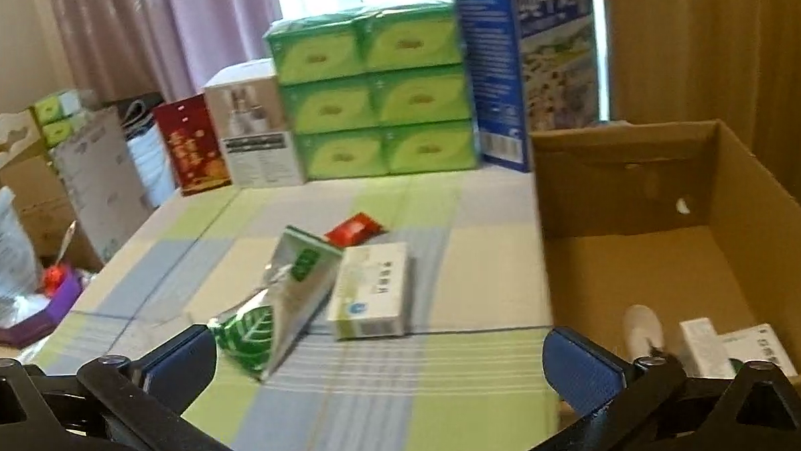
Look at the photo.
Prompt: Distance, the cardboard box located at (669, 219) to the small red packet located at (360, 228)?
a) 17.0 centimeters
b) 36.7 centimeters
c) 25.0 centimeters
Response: b

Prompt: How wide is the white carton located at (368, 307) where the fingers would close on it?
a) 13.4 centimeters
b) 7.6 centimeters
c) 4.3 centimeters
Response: b

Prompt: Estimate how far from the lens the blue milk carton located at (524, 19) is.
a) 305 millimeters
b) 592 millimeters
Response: b

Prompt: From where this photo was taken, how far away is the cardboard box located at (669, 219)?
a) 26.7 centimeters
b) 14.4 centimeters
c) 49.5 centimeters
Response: c

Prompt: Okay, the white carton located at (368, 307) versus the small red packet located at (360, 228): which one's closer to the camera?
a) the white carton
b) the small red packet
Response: a

